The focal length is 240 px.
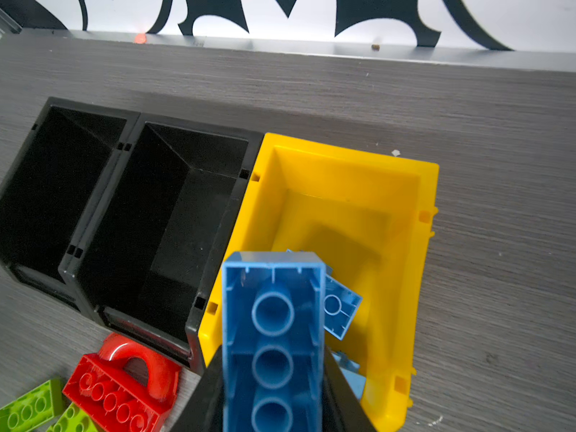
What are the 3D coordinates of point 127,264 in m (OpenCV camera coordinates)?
(-0.152, 0.042, 0.220)

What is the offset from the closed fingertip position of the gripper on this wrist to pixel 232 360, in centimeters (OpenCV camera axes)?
(-1.0, -1.1, -2.4)

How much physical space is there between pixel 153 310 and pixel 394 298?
0.222 meters

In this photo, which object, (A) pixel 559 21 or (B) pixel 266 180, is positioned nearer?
(B) pixel 266 180

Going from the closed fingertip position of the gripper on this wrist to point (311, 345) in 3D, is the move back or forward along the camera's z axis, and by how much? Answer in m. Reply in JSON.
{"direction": "back", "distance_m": 0.022}

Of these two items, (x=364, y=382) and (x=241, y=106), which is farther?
(x=241, y=106)

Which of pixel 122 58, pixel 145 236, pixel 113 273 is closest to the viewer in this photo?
pixel 113 273

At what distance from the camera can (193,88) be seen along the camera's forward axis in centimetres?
32.1

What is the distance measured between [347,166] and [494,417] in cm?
20.0

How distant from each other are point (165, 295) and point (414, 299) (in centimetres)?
22.1

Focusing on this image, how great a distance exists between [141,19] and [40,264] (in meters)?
0.361

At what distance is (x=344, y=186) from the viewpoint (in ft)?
0.675

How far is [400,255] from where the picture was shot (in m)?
0.159

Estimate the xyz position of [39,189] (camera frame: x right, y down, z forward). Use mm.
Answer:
(-262, -27, 240)

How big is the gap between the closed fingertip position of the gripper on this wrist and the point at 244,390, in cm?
2.5

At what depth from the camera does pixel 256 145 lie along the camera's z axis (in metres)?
0.181

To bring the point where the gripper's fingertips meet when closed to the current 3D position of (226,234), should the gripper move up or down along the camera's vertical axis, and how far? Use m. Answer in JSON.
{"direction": "up", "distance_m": 0.039}

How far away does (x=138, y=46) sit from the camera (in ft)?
1.204

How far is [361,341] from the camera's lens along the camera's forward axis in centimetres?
20.4

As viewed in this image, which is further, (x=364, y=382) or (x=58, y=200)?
(x=58, y=200)

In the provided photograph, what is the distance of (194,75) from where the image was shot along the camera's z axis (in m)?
0.329

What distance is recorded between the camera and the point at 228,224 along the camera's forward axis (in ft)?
0.548

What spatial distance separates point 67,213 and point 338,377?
340 mm

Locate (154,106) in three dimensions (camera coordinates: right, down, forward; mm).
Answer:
(-183, -141, 322)

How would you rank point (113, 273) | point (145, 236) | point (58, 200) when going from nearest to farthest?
point (113, 273)
point (145, 236)
point (58, 200)

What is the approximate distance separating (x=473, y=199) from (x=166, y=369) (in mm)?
314

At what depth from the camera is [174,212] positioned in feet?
0.858
